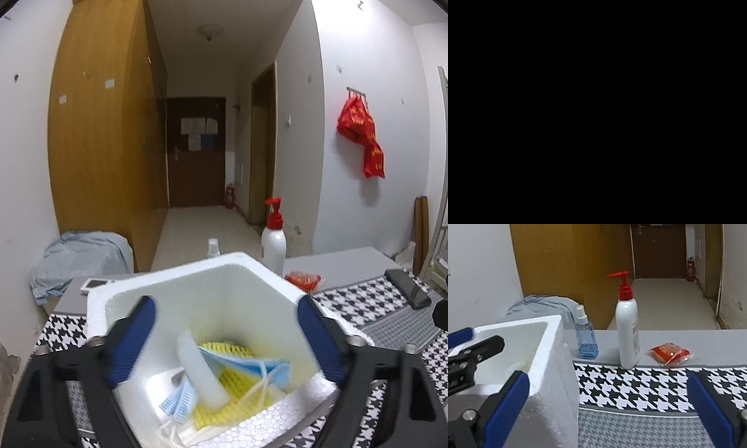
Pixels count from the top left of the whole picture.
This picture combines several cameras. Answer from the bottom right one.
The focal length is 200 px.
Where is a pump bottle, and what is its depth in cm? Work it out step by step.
Location: (627, 329)
Edges: (615, 321), (638, 318)
Size in pixels = √((638 - 615)² + (321 - 318)²) = 23 px
Actual size ≈ 4.4 cm
Distance from the camera = focal length × actual size / size in pixels = 200 × 4.4 / 23 = 38.3 cm
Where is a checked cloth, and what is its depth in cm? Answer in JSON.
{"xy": [640, 394], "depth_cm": 34.7}
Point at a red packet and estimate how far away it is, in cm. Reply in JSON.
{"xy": [669, 352], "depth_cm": 41.5}
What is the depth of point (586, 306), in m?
1.628
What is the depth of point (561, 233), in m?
1.363
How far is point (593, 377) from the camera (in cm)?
40.6
